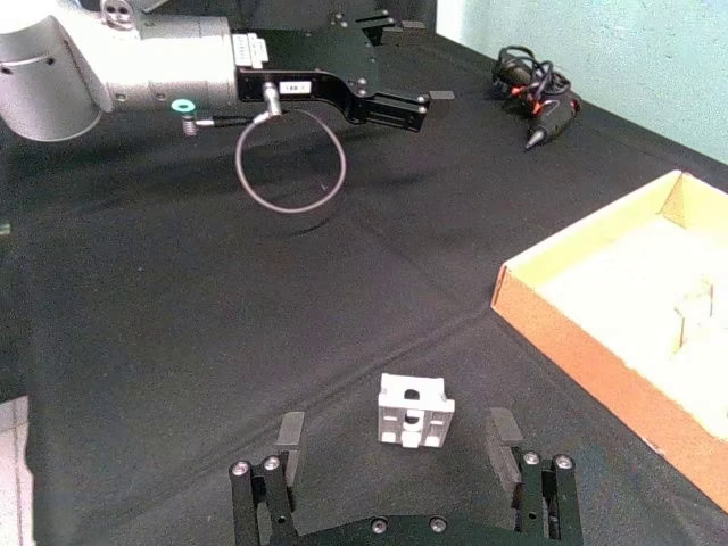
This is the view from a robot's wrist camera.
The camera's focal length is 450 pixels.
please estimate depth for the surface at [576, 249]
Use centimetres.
32 centimetres.
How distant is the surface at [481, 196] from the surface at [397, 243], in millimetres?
102 millimetres.
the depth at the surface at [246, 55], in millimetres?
286 millimetres.
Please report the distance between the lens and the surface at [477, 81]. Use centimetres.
57 centimetres.
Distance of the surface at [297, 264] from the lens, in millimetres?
327 millimetres.
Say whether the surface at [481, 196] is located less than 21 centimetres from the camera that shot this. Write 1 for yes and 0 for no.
0
